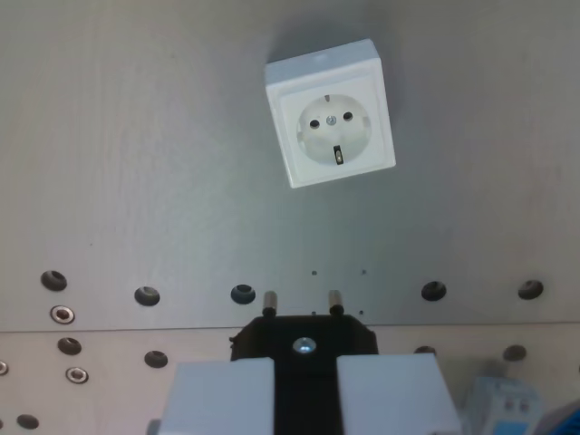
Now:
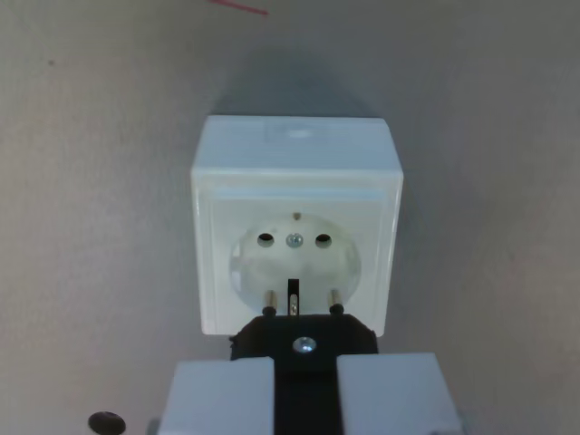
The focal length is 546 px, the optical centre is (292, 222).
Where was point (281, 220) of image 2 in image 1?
[320, 106]
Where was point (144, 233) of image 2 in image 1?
[242, 150]
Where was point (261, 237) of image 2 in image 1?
[312, 124]
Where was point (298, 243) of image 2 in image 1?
[334, 121]
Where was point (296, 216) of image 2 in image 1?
[327, 98]
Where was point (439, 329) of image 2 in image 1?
[444, 172]
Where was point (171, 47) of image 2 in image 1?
[236, 29]
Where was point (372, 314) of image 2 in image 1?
[383, 150]
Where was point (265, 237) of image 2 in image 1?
[314, 124]
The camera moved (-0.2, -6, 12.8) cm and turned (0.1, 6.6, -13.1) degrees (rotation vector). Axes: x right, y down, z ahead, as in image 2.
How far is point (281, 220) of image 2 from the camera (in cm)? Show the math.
Match in image 1: (320, 106)
Lens distortion: small
With the camera's turn undone = (320, 106) rotated by (-0.1, -6.6, 13.1) degrees = (283, 109)
Shift in y = 109 - 220 = -111 px
Pixels from centre = 109 - 222 = -113 px
Depth = (focal length × move down - pixels from centre × move ahead) / shift = (546 × (-6) - (-113) × 12.8) / (-111) = (-3276 - (-1446.4)) / (-111) = -1829.6 / (-111) = 16.5 cm
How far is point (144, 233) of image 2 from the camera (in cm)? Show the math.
Match in image 1: (242, 150)
Lens distortion: small
With the camera's turn undone = (242, 150) rotated by (-0.1, -6.6, 13.1) degrees = (196, 133)
Shift in y = 133 - 233 = -100 px
Pixels from centre = 133 - 222 = -89 px
Depth = (focal length × move down - pixels from centre × move ahead) / shift = (546 × (-6) - (-89) × 12.8) / (-100) = (-3276 - (-1139.2)) / (-100) = -2136.8 / (-100) = 21.4 cm
